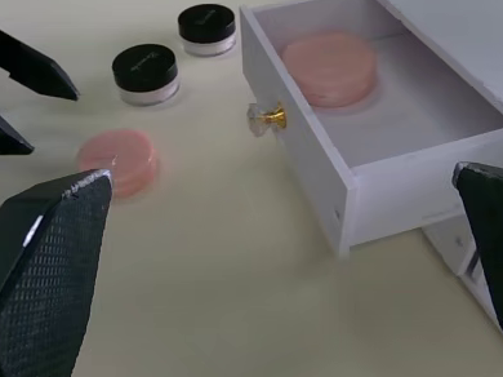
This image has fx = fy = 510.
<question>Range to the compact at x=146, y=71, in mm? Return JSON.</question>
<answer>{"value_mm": 409}</answer>
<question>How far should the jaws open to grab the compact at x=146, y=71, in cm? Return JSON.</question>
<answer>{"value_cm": 5.1}</answer>
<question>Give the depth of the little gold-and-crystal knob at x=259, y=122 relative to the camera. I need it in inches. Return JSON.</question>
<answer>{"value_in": 10.3}</answer>
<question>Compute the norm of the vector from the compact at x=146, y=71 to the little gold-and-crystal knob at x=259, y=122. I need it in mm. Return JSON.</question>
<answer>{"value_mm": 177}</answer>
